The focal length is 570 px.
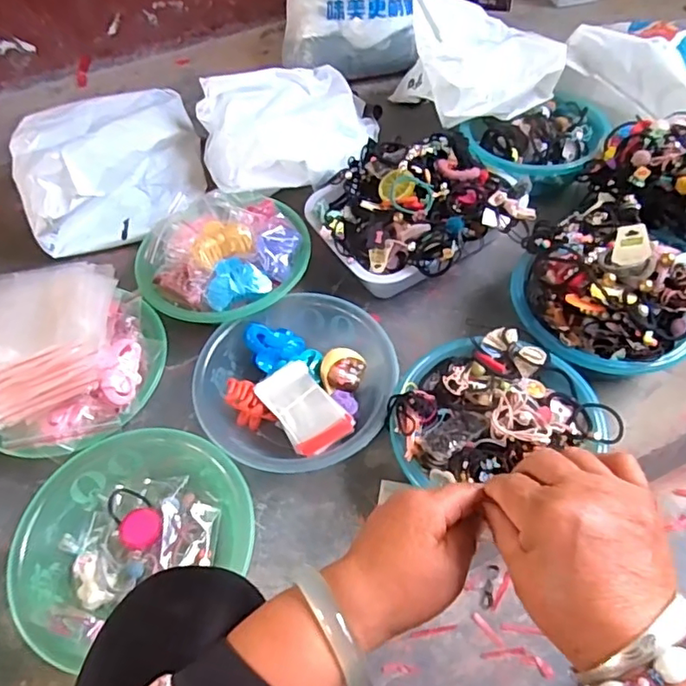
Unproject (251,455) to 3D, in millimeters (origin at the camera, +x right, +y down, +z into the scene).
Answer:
(-102, 125, 636)

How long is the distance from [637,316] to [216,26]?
112.6 cm

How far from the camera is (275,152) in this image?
0.853 metres

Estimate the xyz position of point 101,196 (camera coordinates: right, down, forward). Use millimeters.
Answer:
(-382, -233, 900)

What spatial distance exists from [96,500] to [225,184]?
509 mm

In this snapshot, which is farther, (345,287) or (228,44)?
(228,44)

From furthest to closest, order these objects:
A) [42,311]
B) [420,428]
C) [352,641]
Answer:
[42,311], [420,428], [352,641]

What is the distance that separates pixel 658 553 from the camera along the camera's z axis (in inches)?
10.87

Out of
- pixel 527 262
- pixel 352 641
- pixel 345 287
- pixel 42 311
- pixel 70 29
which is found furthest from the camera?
pixel 70 29

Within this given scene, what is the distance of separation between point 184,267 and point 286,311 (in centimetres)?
14.8

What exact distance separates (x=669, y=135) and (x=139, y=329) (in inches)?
29.65

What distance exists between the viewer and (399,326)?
79.6 cm

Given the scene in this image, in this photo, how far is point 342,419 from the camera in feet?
2.169

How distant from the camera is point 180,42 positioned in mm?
1268

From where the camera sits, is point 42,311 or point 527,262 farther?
point 527,262

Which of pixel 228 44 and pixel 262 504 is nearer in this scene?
pixel 262 504

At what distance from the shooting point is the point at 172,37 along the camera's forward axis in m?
1.253

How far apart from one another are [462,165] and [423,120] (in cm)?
36.5

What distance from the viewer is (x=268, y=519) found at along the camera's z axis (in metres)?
0.650

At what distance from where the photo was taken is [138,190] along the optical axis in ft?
3.073

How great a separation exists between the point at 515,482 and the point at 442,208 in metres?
0.522

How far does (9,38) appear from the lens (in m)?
1.136

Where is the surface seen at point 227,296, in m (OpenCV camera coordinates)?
(-0.151, -0.060, 0.741)
